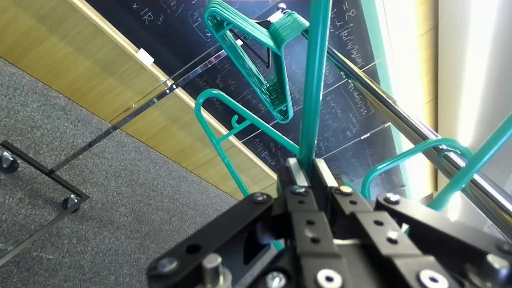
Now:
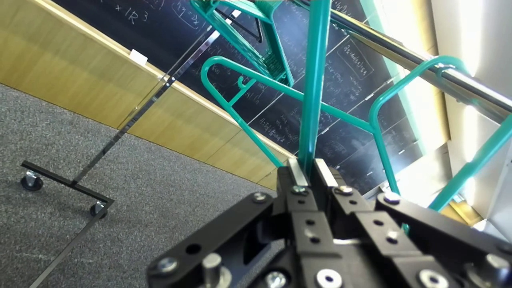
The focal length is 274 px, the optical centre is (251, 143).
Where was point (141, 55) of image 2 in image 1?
[148, 55]
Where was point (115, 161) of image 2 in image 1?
[100, 155]
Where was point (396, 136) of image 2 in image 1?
[385, 179]
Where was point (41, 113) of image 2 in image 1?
[34, 93]
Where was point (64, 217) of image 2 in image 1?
[33, 205]
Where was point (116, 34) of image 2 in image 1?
[127, 30]
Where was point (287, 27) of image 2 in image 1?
[297, 55]
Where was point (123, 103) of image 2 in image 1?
[121, 98]
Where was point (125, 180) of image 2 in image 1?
[106, 177]
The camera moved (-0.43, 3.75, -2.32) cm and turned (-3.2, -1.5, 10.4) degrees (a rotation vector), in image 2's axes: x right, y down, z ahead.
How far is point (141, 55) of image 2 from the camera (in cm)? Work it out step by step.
Same point in image 1: (148, 55)
Lens distortion: small
With the camera's turn undone = (148, 55) rotated by (3.2, 1.5, -10.4) degrees = (139, 59)
Shift in y = 59 − 55 = 4 px, too small to triangulate
Depth by eye ≈ 199.9 cm
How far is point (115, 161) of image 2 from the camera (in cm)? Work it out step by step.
Same point in image 1: (100, 155)
Lens distortion: small
With the camera's turn undone = (100, 155) rotated by (3.2, 1.5, -10.4) degrees = (113, 166)
Shift in y = 166 − 161 = 5 px, too small to triangulate
Depth by eye ≈ 212.5 cm
